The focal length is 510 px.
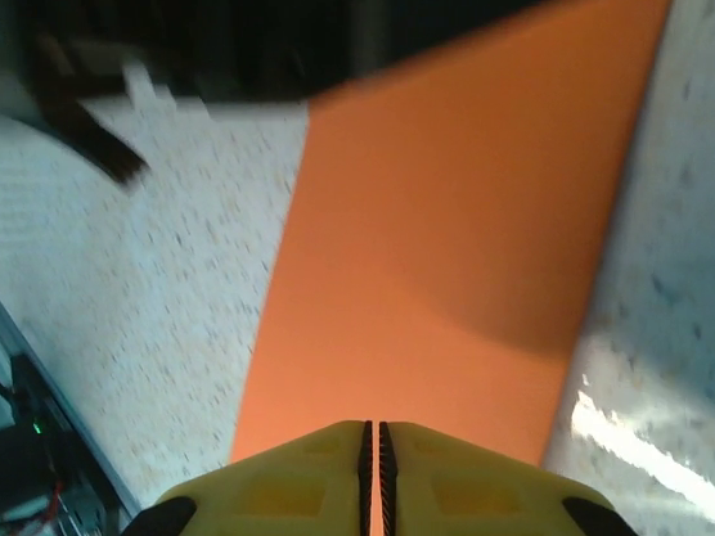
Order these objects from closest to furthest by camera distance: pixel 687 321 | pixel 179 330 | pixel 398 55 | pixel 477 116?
1. pixel 398 55
2. pixel 687 321
3. pixel 477 116
4. pixel 179 330

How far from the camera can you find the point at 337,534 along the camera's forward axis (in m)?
0.056

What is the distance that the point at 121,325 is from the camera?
0.292m

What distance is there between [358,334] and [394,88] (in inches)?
2.94

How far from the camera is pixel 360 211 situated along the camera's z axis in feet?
0.493

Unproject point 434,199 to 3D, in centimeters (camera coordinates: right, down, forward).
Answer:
(2.0, -1.8, 13.2)

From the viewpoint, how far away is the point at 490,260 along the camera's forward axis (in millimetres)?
124

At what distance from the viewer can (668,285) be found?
98 mm

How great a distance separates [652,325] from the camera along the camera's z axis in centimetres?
10.1

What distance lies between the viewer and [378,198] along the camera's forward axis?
0.475 feet

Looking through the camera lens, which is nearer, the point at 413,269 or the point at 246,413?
the point at 413,269

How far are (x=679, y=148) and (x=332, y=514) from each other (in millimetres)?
89

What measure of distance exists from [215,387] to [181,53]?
0.617ft

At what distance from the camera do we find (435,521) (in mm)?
58

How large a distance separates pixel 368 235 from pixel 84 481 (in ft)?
1.089

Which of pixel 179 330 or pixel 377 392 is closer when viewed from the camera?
pixel 377 392

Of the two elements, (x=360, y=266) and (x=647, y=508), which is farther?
(x=360, y=266)

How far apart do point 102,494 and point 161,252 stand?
0.695ft

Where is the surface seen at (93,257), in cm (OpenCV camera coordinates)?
(-15.9, -0.6, 30.4)

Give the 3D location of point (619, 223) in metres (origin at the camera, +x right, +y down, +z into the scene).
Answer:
(0.054, -0.009, 0.102)

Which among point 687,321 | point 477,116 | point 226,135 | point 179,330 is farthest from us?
point 179,330

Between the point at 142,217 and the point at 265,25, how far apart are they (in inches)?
8.26

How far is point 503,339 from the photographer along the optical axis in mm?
125
